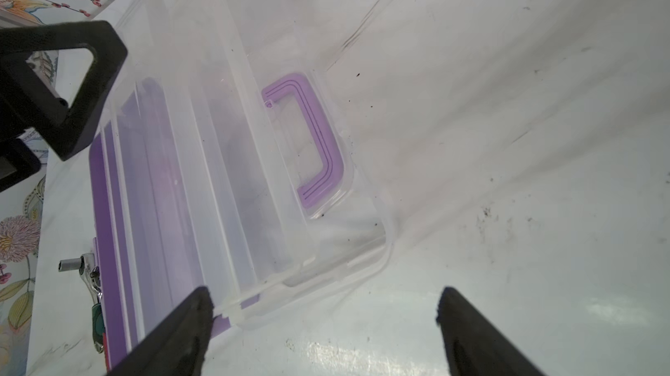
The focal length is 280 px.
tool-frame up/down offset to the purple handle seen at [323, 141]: 3 cm down
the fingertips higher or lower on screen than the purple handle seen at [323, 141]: lower
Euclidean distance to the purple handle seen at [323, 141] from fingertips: 18 cm
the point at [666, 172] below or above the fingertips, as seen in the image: above
